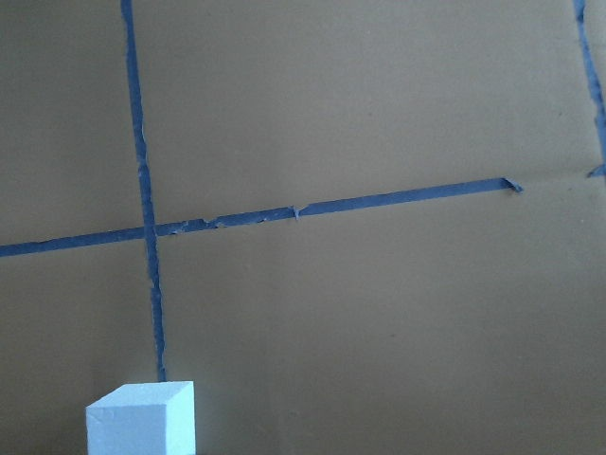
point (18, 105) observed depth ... 39.1cm
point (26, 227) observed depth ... 38.2cm
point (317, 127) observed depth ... 37.9cm
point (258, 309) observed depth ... 36.8cm
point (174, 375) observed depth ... 36.6cm
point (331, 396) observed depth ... 36.0cm
